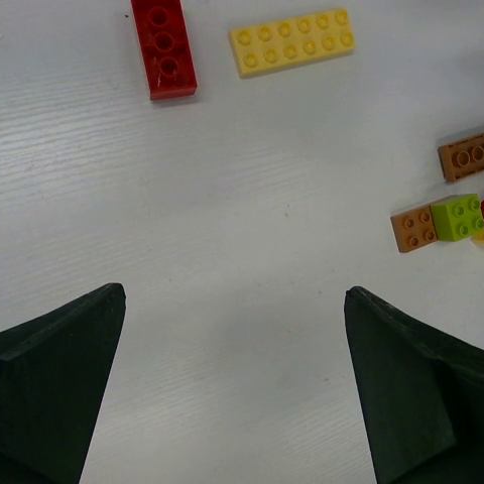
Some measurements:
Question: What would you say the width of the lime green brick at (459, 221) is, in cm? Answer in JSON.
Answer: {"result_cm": 3.6}

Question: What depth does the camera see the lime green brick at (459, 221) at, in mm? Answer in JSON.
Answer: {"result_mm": 312}

